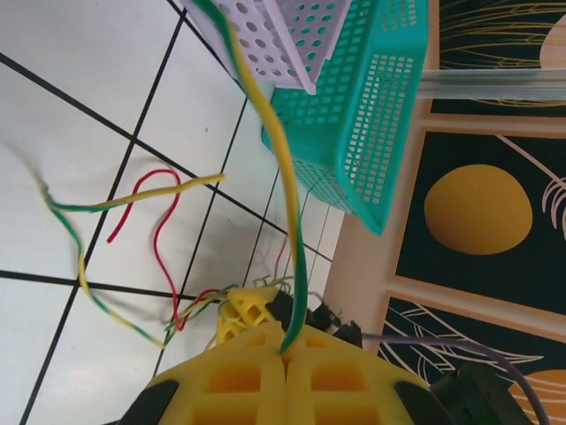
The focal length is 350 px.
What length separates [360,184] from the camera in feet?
1.746

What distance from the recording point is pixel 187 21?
0.852 feet

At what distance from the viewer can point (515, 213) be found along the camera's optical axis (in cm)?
62.1

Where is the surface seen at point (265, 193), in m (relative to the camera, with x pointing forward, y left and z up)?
(0.404, 0.018, 0.024)

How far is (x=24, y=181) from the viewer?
182mm

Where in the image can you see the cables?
(281, 150)

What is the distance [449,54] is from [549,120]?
0.220 metres

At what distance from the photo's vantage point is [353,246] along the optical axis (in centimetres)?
71.5

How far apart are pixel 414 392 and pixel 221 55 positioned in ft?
0.947

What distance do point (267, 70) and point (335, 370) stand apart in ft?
0.843

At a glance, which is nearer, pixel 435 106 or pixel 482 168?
pixel 482 168

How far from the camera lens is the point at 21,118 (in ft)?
0.579

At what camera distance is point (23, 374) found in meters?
0.199

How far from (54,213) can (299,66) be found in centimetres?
18.6

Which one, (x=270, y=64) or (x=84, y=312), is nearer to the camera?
(x=84, y=312)

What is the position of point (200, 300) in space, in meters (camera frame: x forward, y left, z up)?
(0.330, 0.076, -0.081)

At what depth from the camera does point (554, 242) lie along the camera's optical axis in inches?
23.04

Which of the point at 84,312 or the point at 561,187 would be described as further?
the point at 561,187
